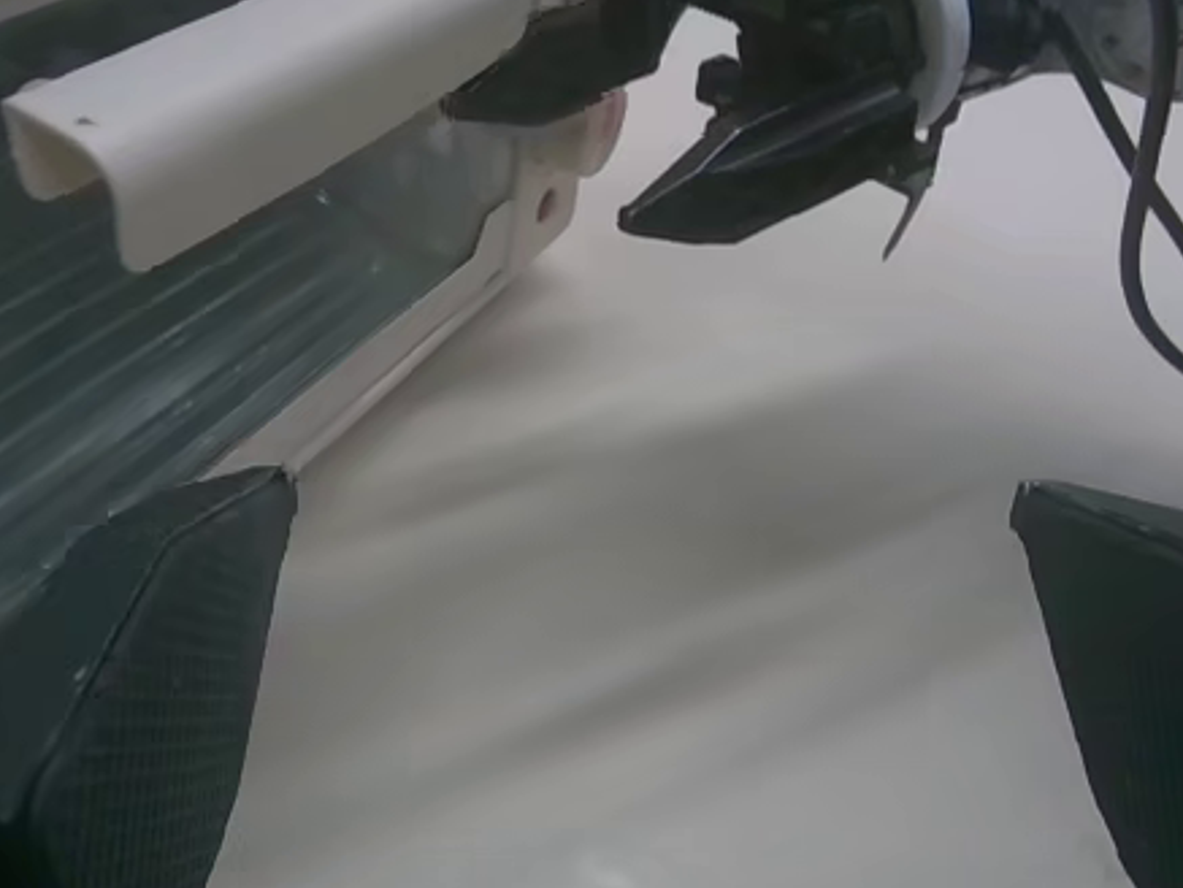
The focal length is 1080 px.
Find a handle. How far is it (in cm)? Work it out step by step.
Pixel: (272, 85)
Edge pixels: (247, 0), (318, 173)
Apparent span = sqrt((318 - 247)**2 + (173 - 0)**2) = 187 px
Actual span ~ 3.2 cm
Depth = focal length * actual span / apparent span = 1080 * 3.2 / 187 = 18.5 cm
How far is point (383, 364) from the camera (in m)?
0.325
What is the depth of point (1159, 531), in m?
0.080
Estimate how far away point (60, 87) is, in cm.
16.6
